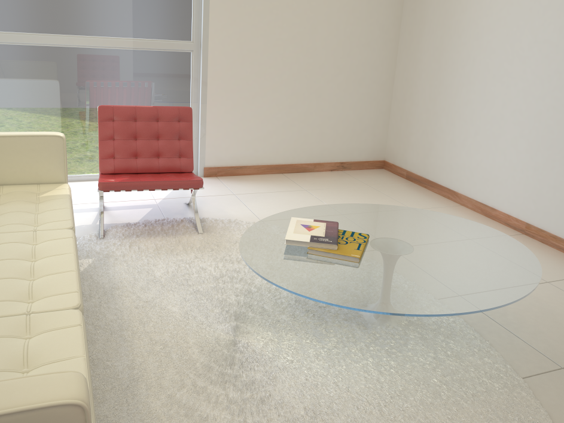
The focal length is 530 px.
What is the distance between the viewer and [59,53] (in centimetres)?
433

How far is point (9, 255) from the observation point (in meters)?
2.24

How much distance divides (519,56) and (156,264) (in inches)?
124

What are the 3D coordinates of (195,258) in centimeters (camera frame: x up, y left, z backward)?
(-30, 54, -335)

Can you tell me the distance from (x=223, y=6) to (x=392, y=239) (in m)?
2.93

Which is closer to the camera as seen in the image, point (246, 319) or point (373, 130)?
point (246, 319)

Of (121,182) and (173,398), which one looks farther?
(121,182)

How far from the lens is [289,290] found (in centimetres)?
220

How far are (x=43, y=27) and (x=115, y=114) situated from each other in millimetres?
1144

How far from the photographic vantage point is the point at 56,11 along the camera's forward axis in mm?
4221

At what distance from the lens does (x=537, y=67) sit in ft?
12.9

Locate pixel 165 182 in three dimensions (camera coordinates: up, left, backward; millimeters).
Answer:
(198, 783, -3555)

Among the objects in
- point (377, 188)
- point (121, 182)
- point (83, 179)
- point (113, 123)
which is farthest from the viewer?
point (377, 188)

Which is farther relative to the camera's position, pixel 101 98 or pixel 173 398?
pixel 101 98

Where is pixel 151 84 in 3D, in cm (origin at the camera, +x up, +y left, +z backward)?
(115, 119, -471)

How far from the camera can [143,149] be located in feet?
12.9

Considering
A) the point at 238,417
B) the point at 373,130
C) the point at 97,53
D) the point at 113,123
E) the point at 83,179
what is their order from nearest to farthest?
the point at 238,417 → the point at 113,123 → the point at 97,53 → the point at 83,179 → the point at 373,130

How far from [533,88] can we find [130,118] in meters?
3.05

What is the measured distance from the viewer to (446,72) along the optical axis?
4.86 meters

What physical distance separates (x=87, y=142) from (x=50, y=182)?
5.11ft

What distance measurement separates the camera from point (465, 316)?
2.93 meters

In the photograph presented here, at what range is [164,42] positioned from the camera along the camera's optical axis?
15.2 feet

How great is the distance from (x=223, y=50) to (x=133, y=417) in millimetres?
3566
